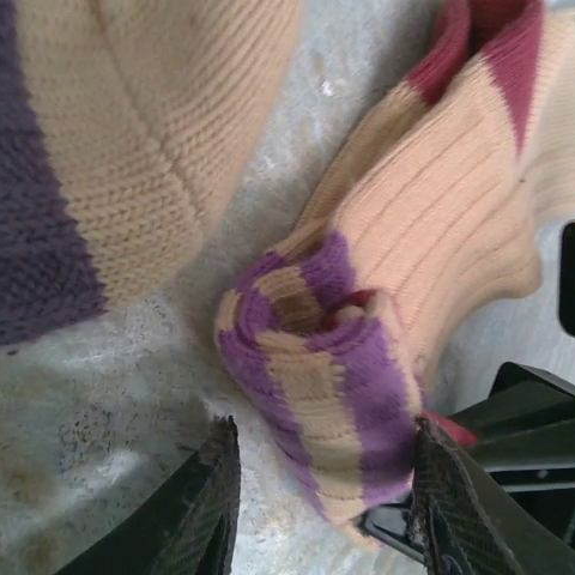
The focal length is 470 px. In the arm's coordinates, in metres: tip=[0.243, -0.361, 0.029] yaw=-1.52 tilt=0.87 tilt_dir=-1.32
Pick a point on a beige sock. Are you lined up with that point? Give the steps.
Beige sock: pixel (457, 204)
Where the gripper would land if lowered straight down: (328, 451)
Gap right in the image ≈ 0.056 m
Gap up in the image ≈ 0.043 m
Image right, in the arm's axes = (cos(yaw), sin(yaw)) = (cos(-1.52), sin(-1.52)) = (0.051, -0.999)
Image up, in the arm's axes = (-sin(yaw), cos(yaw)) = (0.999, 0.051)
Move = gap right * image right + gap up * image up = 0.056 * (0.051, -0.999) + 0.043 * (0.999, 0.051) = (0.046, -0.054) m
Target = tip + move = (0.243, -0.361) + (0.046, -0.054) = (0.289, -0.415) m
Length of the move = sqrt(0.046^2 + (-0.054)^2) = 0.071 m
Lined up (within 0.02 m)? 0.071 >= 0.02, so no
